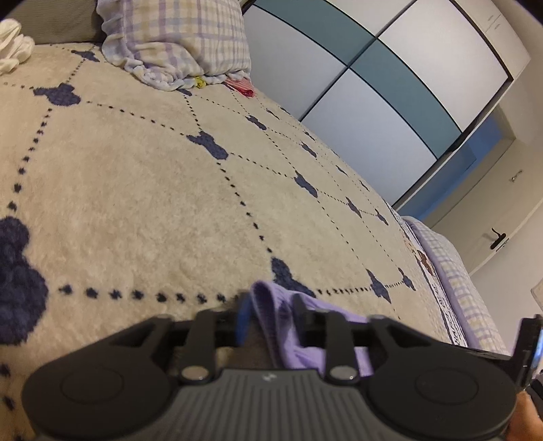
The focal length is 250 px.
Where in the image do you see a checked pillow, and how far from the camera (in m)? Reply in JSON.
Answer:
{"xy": [176, 37], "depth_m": 0.370}

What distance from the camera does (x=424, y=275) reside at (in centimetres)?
69.5

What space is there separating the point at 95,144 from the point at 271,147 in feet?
1.21

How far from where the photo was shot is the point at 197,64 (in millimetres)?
457

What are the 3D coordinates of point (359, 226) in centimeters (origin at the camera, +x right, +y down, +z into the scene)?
(19.3, -2.7, 52.1)

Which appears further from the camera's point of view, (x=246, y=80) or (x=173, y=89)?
(x=246, y=80)

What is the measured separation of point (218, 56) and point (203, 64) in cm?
8.0

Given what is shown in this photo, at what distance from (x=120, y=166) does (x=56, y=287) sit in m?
0.12

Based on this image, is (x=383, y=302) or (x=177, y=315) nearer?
(x=177, y=315)

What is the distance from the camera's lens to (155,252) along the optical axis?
15.0 cm

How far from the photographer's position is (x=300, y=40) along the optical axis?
47.87 inches

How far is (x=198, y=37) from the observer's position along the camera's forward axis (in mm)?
412

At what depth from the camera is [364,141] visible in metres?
1.48

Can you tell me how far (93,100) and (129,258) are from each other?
0.22 metres

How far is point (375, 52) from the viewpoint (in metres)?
1.17

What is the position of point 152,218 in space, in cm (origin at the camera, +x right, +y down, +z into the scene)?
(-8.3, -1.5, 16.6)

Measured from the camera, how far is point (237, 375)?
61mm

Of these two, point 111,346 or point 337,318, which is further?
point 337,318
